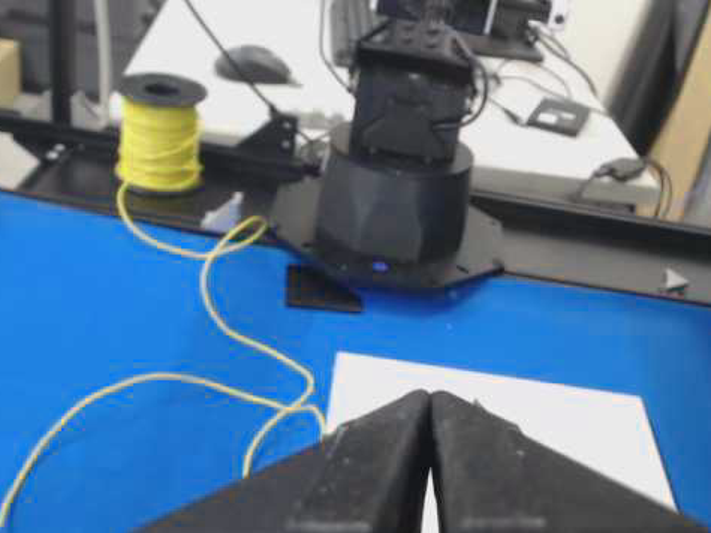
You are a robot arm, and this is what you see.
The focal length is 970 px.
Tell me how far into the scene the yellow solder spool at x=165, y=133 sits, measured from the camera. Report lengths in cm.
roughly 83.1 centimetres
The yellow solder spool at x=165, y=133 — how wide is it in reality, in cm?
roughly 6.6 centimetres
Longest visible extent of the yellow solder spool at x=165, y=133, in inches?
roughly 4.2 inches
